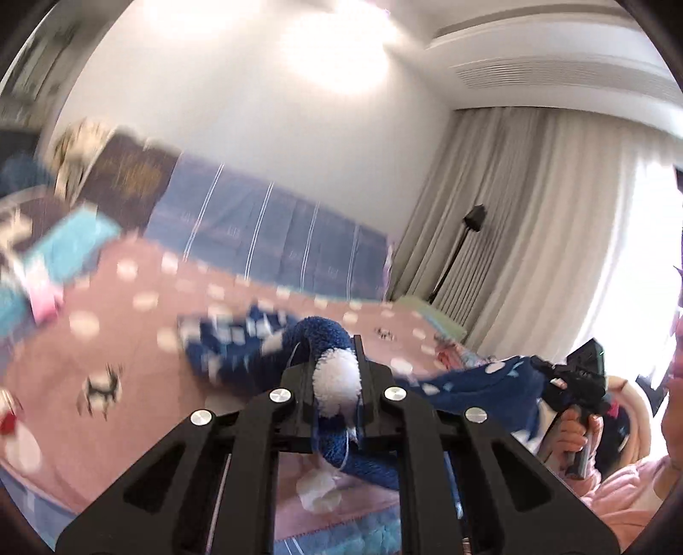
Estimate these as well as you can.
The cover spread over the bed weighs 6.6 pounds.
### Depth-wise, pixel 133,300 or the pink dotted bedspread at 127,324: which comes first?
the pink dotted bedspread at 127,324

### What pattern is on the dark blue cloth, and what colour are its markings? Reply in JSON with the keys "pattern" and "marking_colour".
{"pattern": "spots", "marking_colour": "white"}

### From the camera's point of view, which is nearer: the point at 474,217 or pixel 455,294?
the point at 474,217

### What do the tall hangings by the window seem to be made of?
Woven fabric

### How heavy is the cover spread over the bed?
The cover spread over the bed weighs 6.6 pounds.

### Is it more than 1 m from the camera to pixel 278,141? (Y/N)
Y

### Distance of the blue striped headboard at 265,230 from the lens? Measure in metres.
1.31 m

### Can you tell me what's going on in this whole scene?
This is a bright bedroom with tall pale curtains and a bed with a pink cover. A black gripper in the foreground is holding a piece of cloth, while a person's hand on the right holds a second black device at the cloth's other end. Various other items are piled along the left side of the bed.

